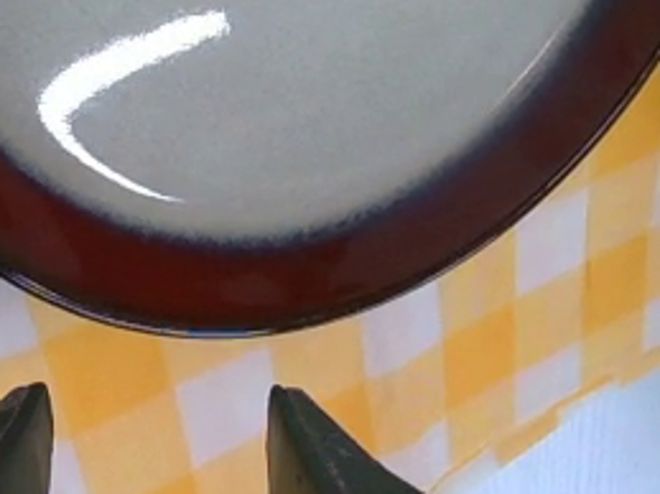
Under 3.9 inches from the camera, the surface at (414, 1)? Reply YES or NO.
NO
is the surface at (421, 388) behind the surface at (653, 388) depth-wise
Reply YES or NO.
NO
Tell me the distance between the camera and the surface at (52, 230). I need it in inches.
6.7 inches
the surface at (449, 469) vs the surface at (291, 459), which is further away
the surface at (449, 469)
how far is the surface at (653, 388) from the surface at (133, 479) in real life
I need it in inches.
7.7 inches
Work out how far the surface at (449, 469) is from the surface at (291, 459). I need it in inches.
7.2 inches
